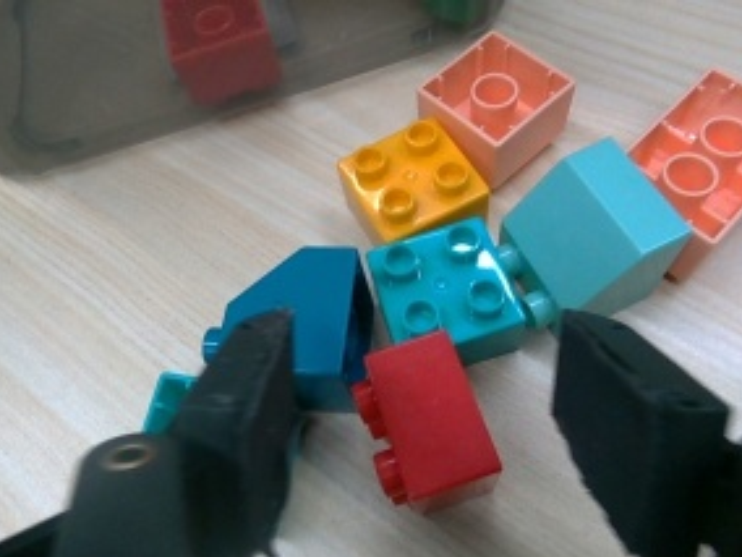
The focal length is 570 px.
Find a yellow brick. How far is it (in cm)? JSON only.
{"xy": [414, 179], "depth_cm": 15.5}
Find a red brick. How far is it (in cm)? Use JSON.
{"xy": [218, 45], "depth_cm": 16.8}
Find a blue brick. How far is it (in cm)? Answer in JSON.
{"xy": [301, 307], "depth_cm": 12.9}
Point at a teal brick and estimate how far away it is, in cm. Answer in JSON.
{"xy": [448, 286], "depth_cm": 13.9}
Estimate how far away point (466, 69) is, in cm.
16.7
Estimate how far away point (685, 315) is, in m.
0.149
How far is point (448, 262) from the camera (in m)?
0.142
